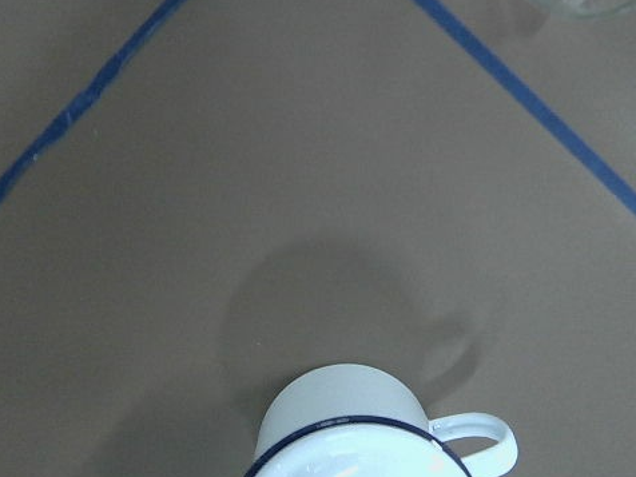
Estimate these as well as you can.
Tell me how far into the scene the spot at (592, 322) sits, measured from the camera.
I'd say 13.9 in.
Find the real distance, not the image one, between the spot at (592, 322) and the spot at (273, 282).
About 7.3 in.
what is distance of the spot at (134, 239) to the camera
13.7 in from the camera.
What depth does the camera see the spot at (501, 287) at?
I'd say 13.8 in.
